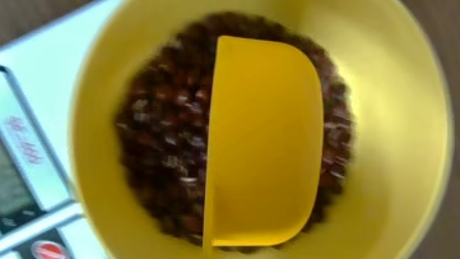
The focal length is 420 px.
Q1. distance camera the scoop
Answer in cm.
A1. 10.2

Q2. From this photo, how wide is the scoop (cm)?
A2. 2.9

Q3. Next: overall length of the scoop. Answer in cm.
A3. 5.6

